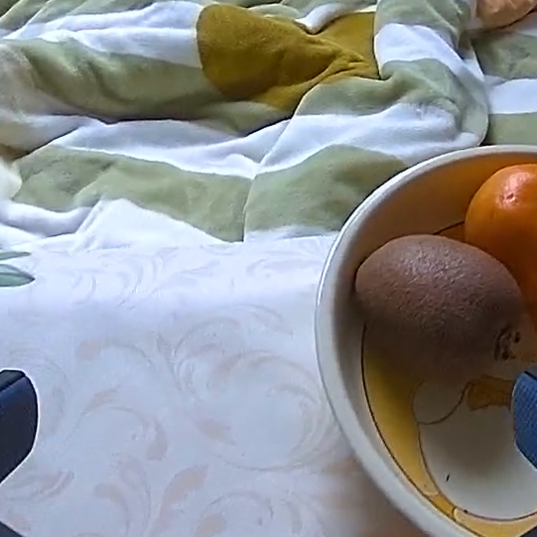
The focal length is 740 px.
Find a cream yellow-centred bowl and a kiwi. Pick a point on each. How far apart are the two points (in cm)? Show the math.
Cream yellow-centred bowl: at (436, 444), depth ≈ 25.0 cm
Kiwi: at (442, 305), depth ≈ 24.8 cm
Offset across the image ≈ 5.1 cm
Depth offset = 25.0 - 24.8 = 0.2 cm
Distance = √(offset across the image² + depth offset²) = √(5.1² + 0.2²) = 5.1 cm
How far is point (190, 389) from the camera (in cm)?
26.8
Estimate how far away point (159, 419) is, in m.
0.26
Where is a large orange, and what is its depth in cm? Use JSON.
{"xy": [530, 215], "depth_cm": 26.9}
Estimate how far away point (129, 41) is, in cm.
65.3
